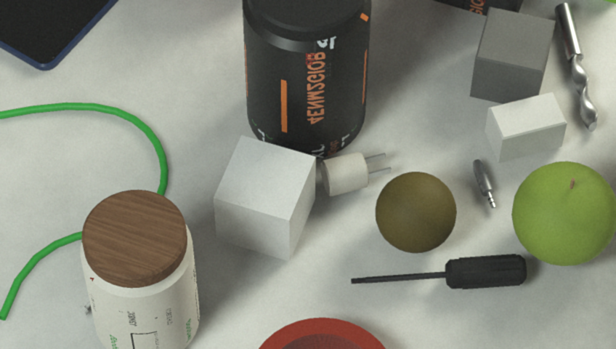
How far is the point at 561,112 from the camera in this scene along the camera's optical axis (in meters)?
1.23

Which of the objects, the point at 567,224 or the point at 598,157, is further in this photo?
the point at 598,157

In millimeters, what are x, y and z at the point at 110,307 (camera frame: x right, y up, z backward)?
(-126, -85, -1091)

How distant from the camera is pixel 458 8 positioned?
1323mm

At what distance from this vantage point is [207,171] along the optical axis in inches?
48.79

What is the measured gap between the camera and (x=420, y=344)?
1.16 meters

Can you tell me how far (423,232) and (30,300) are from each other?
27.5cm

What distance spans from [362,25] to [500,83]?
6.09 inches

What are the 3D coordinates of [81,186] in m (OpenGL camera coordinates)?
(-0.163, -0.009, -1.232)

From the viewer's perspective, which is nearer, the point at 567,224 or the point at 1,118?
the point at 567,224

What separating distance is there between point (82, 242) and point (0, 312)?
13.1 centimetres

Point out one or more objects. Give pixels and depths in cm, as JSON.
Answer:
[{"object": "ball", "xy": [415, 212], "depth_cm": 115.9}, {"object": "cube", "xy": [511, 57], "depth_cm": 123.5}]

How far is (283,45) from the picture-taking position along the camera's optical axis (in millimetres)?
1132

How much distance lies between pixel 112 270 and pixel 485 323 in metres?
0.27

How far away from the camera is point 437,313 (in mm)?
1176

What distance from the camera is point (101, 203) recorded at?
3.559 feet

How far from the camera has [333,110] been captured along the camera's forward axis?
1.20 metres

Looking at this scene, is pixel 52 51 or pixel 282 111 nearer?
pixel 282 111
